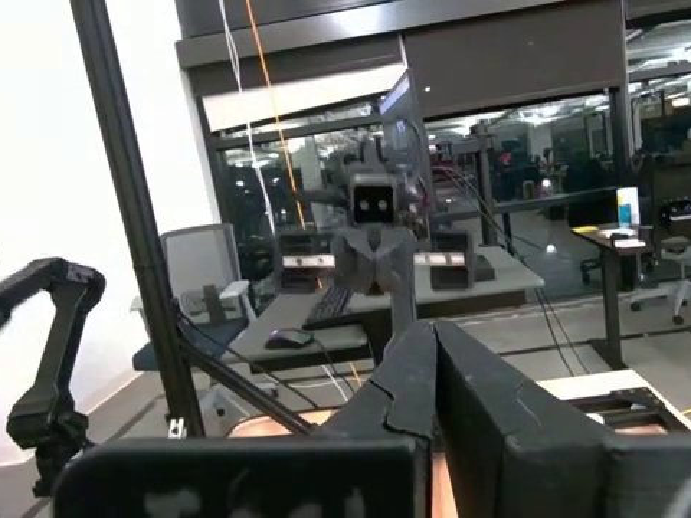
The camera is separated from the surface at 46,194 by 2.88 m.
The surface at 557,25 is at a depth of 3.18 m.
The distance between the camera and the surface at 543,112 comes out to 3.43 m.
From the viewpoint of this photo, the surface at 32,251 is 2.79 m away.
